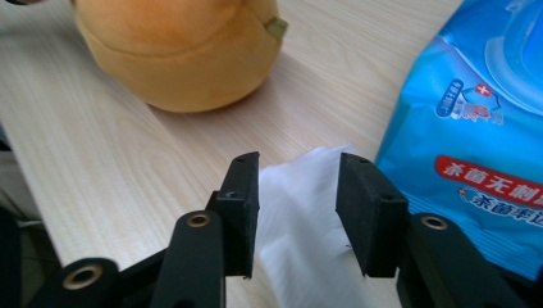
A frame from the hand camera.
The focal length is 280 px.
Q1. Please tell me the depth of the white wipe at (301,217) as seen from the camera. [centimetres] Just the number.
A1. 15.9

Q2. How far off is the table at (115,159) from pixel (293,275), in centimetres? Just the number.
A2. 13.8

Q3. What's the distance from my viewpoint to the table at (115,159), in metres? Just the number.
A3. 0.187

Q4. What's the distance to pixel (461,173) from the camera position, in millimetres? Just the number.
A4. 118

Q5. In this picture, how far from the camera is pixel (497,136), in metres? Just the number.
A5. 0.109

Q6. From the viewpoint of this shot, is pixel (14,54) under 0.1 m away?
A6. No.

